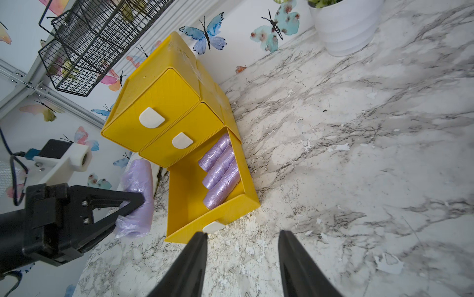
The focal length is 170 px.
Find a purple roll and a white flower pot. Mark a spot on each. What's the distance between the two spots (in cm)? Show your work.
Purple roll: pixel (219, 192), depth ≈ 33.5 cm
White flower pot: pixel (346, 22), depth ≈ 30.7 cm
Offset in the image plane ≈ 38.3 cm
Depth offset = 33.5 − 30.7 = 2.8 cm
Straight-line distance = √(offset in the image plane² + depth offset²) = √(38.3² + 2.8²) = 38.4 cm
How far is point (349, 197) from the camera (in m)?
0.24
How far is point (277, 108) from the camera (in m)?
0.41
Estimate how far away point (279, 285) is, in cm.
23.8
